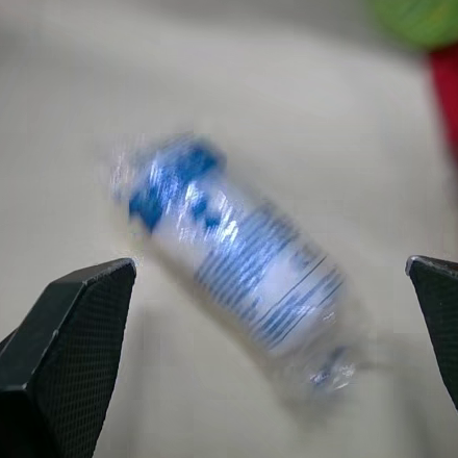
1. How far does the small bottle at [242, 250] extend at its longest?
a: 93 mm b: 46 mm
a
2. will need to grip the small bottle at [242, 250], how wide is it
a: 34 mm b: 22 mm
a
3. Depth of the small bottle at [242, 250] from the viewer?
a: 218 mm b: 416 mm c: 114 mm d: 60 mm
c
